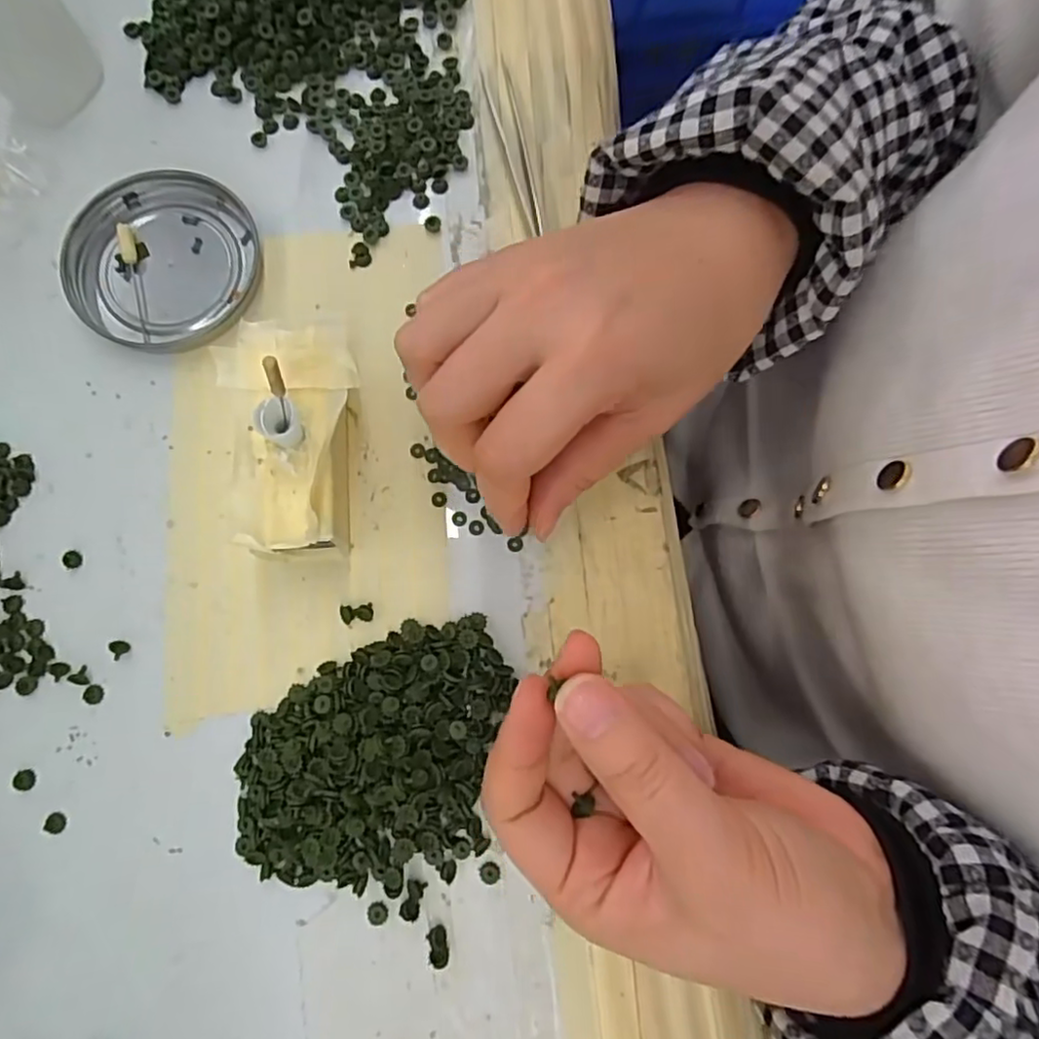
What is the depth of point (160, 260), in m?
0.263
